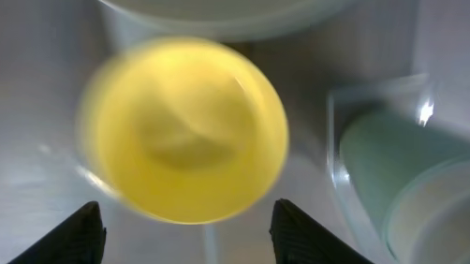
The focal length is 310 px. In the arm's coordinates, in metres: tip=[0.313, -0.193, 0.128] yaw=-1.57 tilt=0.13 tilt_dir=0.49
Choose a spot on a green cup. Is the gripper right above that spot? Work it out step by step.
Green cup: at (415, 183)
Where the gripper would land: (200, 95)
Offset right in the image ~ 0.097 m
Offset up in the image ~ -0.010 m
Image right, in the arm's axes = (cos(yaw), sin(yaw)) = (cos(-1.57), sin(-1.57)) = (0.001, -1.000)
Image up, in the arm's axes = (-sin(yaw), cos(yaw)) = (1.000, 0.001)
Move = offset right * image right + offset up * image up = 0.097 * (0.001, -1.000) + (-0.010) * (1.000, 0.001) = (-0.010, -0.097) m
New position = tip + move = (0.313, -0.193) + (-0.010, -0.097) = (0.303, -0.290) m
Distance to move = sqrt((-0.010)**2 + (-0.097)**2) = 0.098 m
Lined up (within 0.02 m)? 0.098 >= 0.02, so no
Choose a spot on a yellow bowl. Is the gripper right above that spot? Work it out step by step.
Yellow bowl: at (185, 127)
Where the gripper would land: (200, 95)
Offset right in the image ~ -0.011 m
Offset up in the image ~ -0.026 m
Image right, in the arm's axes = (cos(yaw), sin(yaw)) = (cos(-1.57), sin(-1.57)) = (0.001, -1.000)
Image up, in the arm's axes = (-sin(yaw), cos(yaw)) = (1.000, 0.001)
Move = offset right * image right + offset up * image up = -0.011 * (0.001, -1.000) + (-0.026) * (1.000, 0.001) = (-0.026, 0.011) m
New position = tip + move = (0.313, -0.193) + (-0.026, 0.011) = (0.287, -0.182) m
Distance to move = sqrt((-0.026)**2 + 0.011**2) = 0.028 m
Lined up (within 0.02 m)? 0.028 >= 0.02, so no
